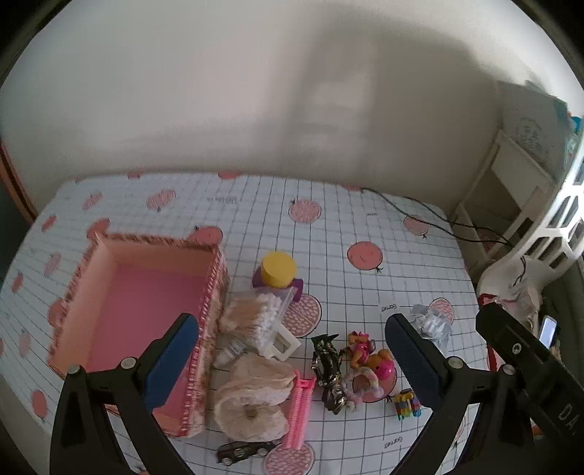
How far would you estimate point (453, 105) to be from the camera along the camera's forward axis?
34.5 centimetres

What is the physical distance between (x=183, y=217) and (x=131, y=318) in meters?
0.218

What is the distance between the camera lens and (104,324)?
0.253 metres

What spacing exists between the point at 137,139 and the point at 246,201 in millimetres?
390

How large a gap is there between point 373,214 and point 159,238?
15.87 inches

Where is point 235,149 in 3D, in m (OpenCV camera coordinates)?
(-0.137, -0.251, 0.508)

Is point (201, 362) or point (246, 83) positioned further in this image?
point (246, 83)

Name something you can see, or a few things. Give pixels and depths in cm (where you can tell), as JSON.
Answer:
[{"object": "yellow-capped purple bottle", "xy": [279, 272], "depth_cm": 27.4}, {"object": "multicoloured block toy", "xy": [407, 404], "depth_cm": 22.3}, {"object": "small dark toy car", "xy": [243, 451]}, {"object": "pink comb", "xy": [301, 413], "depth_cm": 22.0}, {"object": "pink box", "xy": [142, 292], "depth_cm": 29.5}, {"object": "checked tablecloth", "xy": [329, 234], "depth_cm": 40.4}]

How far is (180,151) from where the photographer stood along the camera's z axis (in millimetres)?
499

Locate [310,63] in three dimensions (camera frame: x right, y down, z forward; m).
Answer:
(0.041, -0.382, 0.341)

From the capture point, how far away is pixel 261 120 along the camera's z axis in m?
0.452

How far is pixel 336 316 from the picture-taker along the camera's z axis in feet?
1.022

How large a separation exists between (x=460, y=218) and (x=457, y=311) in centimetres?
31.8

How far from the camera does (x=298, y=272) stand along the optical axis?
13.85 inches

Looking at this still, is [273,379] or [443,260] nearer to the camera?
[273,379]

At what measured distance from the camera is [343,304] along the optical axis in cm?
32.4

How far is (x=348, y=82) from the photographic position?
369 mm

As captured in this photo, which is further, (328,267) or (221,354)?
(328,267)
